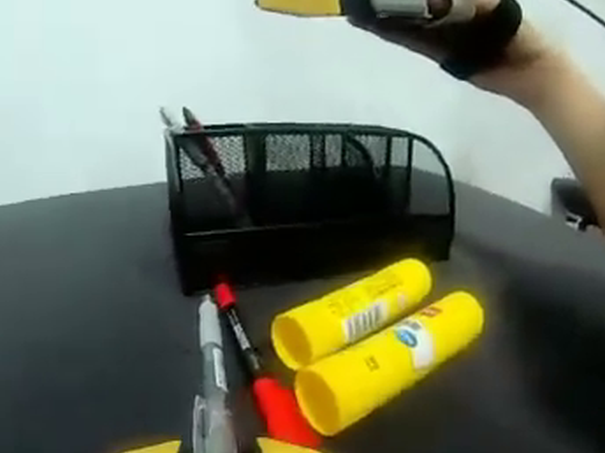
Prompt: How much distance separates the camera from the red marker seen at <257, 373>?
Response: approx. 15.5cm

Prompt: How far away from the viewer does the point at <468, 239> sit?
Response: approx. 35.6cm

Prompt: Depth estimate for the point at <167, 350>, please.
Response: approx. 17.0cm

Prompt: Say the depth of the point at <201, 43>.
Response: approx. 54.4cm

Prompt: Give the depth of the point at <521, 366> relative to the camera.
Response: approx. 17.0cm

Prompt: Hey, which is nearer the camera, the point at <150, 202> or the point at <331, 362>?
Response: the point at <331, 362>

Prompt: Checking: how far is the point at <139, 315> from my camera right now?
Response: approx. 19.7cm

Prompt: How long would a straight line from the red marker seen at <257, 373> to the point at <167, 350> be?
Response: approx. 5.0cm

